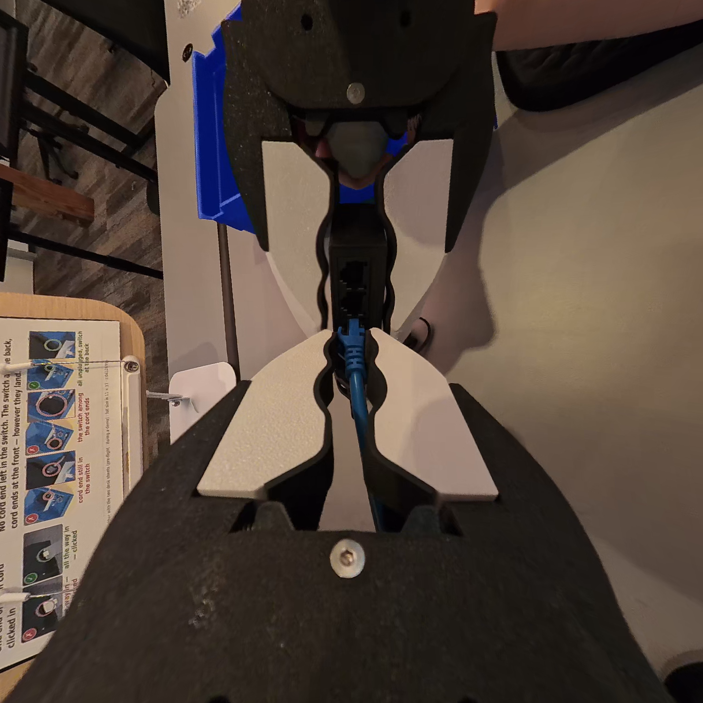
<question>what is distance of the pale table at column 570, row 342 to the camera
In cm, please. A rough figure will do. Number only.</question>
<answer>24</answer>
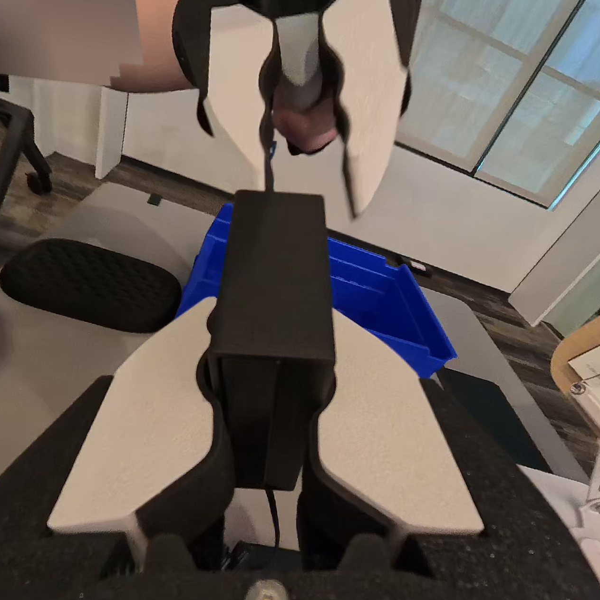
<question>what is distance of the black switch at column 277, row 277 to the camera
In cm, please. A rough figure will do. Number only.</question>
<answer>8</answer>
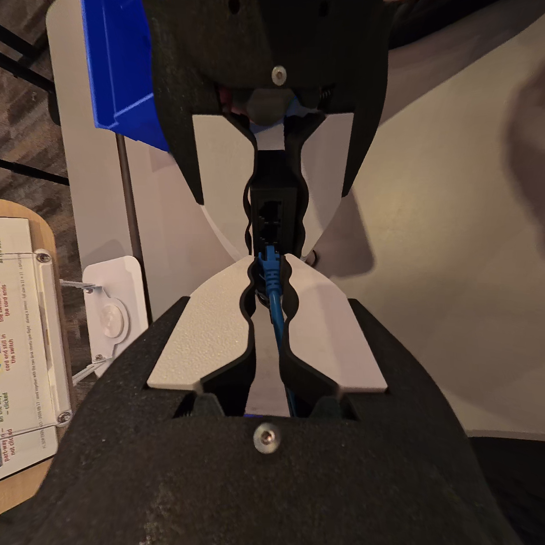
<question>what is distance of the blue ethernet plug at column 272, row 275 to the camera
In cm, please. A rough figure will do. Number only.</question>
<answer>13</answer>
